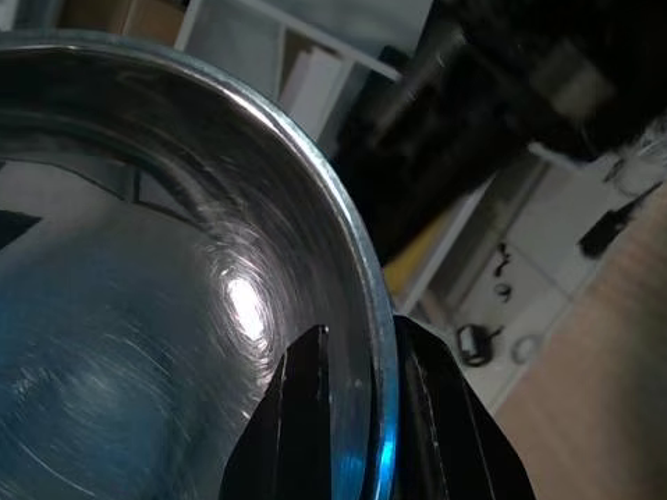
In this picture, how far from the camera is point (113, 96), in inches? 5.1 in
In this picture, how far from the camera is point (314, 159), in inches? 4.2 in
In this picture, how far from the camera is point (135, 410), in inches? 5.0 in
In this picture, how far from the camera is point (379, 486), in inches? 3.0 in
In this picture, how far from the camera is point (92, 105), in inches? 5.2 in
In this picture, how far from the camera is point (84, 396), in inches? 5.1 in
